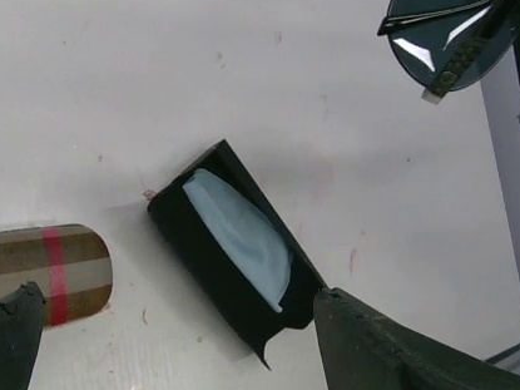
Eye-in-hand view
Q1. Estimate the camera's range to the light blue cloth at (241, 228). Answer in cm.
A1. Approximately 41.4cm.

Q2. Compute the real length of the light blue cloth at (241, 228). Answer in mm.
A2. Approximately 129mm.

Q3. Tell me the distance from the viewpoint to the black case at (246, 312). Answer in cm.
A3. Approximately 40.2cm.

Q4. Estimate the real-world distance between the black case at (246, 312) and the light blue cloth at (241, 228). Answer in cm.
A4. Approximately 7.0cm.

